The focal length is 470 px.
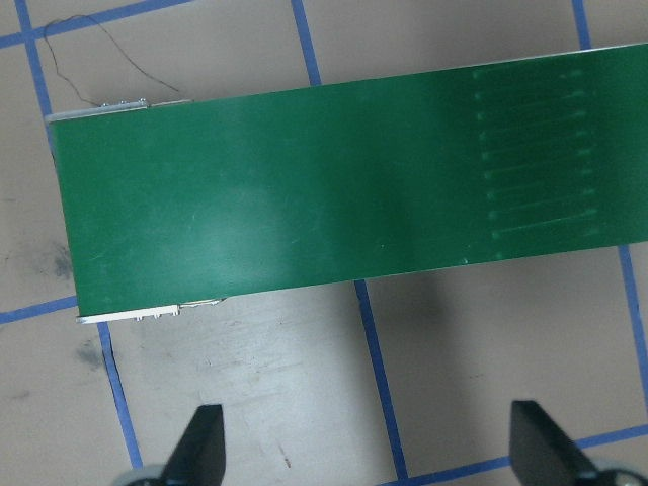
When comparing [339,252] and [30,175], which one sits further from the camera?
[30,175]

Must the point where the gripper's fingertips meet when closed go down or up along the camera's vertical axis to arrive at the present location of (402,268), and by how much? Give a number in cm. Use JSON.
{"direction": "up", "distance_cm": 3.8}

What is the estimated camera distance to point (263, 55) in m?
0.419

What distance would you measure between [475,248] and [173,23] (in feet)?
1.071

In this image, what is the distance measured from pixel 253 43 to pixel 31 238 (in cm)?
27.0

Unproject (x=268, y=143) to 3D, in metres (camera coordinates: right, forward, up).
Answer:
(-0.045, 0.357, 0.075)

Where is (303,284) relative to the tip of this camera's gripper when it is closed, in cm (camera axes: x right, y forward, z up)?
(-3.1, 19.7, 2.7)

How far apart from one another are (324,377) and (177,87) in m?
0.296

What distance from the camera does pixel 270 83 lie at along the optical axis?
16.56 inches

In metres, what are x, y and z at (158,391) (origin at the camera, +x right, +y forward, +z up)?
(-0.158, 0.436, -0.139)

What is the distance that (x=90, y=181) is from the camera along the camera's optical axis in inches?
14.07

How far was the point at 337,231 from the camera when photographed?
0.358 meters

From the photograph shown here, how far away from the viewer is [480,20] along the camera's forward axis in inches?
16.42

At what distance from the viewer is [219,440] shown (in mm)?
141

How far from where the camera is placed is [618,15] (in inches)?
16.39

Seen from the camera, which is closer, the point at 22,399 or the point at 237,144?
the point at 237,144

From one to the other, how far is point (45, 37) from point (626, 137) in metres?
0.497

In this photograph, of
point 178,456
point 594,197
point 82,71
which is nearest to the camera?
point 178,456

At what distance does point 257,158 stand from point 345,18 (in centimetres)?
16.3

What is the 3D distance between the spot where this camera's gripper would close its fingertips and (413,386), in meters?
0.292

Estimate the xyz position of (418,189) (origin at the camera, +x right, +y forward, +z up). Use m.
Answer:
(0.069, 0.358, 0.040)

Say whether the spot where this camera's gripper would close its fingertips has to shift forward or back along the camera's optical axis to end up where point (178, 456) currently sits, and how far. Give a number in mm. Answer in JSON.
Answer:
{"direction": "back", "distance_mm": 45}

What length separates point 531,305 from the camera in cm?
43.0

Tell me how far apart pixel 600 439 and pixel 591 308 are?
12.6cm

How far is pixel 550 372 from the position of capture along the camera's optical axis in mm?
434

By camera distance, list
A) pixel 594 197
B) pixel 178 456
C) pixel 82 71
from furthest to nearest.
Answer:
pixel 82 71 → pixel 594 197 → pixel 178 456

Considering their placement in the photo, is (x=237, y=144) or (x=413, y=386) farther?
(x=413, y=386)
